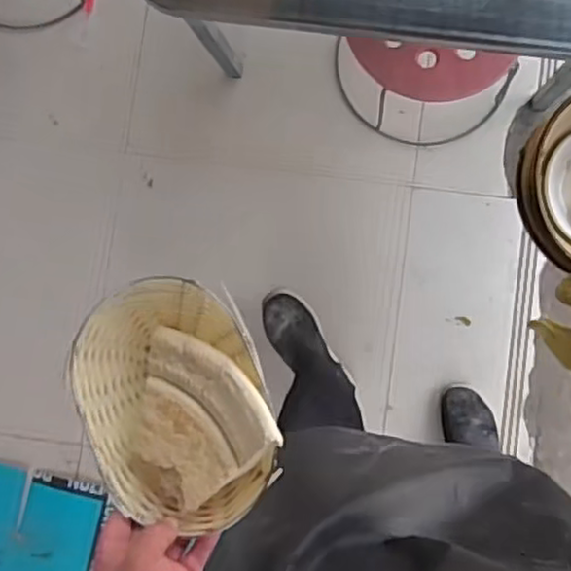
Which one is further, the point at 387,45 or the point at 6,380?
the point at 6,380

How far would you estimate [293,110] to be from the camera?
1344 mm

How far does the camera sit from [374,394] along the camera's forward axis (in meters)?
1.334

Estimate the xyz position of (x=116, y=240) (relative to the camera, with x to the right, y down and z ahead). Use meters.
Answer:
(-0.343, -0.095, 1.401)

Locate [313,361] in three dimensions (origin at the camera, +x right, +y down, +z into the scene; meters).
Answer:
(0.055, 0.139, 1.267)

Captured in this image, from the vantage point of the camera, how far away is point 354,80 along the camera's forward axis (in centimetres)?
129.8

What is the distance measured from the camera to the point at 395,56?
103.9 cm

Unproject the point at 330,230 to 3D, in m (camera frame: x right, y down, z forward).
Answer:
(0.094, -0.116, 1.370)

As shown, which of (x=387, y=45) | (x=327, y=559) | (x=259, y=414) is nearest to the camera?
(x=259, y=414)

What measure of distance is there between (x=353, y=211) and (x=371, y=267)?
0.121m

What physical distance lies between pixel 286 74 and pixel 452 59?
393 mm

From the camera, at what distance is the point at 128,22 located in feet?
4.406

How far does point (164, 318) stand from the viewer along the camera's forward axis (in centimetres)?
61.1

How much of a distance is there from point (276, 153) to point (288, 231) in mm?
163

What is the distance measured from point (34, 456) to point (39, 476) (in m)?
0.039

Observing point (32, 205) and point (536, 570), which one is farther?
point (32, 205)

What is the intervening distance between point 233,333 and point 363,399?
81.2 cm

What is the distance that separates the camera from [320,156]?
1350mm

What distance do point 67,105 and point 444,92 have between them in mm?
776

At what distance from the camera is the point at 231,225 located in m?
1.404

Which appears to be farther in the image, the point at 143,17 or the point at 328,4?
the point at 143,17

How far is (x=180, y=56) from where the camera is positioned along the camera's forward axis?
1.349 meters

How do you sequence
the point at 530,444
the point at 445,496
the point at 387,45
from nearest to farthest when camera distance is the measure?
the point at 445,496 < the point at 387,45 < the point at 530,444
